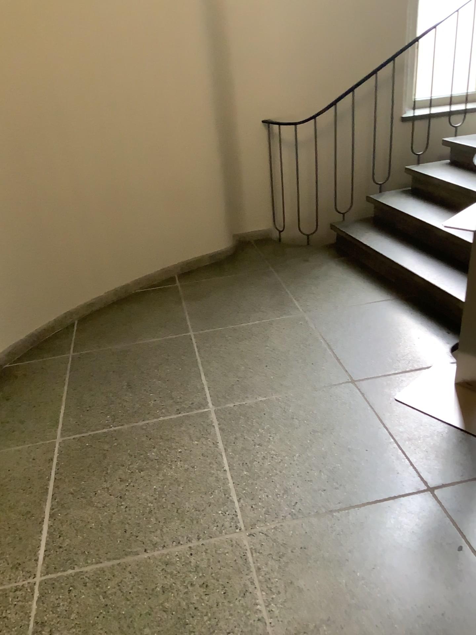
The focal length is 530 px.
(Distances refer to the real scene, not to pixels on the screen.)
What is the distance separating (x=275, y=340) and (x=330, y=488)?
1090 mm

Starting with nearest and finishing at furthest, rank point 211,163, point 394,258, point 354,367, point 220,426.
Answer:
1. point 220,426
2. point 354,367
3. point 394,258
4. point 211,163

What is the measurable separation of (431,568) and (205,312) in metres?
1.97

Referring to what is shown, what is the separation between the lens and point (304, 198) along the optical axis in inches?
169

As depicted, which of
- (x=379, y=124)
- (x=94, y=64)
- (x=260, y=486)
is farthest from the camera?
(x=379, y=124)

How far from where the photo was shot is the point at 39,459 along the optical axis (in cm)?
217

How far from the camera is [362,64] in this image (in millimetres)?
3941

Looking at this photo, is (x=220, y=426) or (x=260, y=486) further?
(x=220, y=426)

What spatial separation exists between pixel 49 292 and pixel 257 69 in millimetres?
2166

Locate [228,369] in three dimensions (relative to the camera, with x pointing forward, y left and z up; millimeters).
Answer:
(2656, 44, -298)

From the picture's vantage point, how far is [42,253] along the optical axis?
3.01 meters

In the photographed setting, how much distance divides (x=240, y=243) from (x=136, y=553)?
2882mm

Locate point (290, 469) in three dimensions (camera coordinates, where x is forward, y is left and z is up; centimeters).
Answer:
(201, -20, -60)

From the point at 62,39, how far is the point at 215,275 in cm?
171

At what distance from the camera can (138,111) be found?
3281mm

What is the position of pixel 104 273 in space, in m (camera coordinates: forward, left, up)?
(3.43, 0.87, 0.25)

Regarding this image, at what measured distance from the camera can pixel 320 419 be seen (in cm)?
225

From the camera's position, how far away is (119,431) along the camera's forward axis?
2.29 m

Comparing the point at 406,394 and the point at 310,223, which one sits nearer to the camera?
the point at 406,394

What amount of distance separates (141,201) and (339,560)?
2565 millimetres

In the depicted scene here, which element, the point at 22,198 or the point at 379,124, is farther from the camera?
the point at 379,124

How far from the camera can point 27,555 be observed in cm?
176

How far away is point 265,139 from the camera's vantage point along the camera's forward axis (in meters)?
4.02
